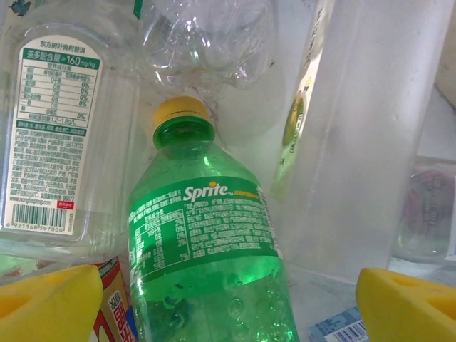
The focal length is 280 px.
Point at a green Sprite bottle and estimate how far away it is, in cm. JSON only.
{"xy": [206, 242], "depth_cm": 8.8}
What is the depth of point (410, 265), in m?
0.18
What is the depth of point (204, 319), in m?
0.08
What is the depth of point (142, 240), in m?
0.09
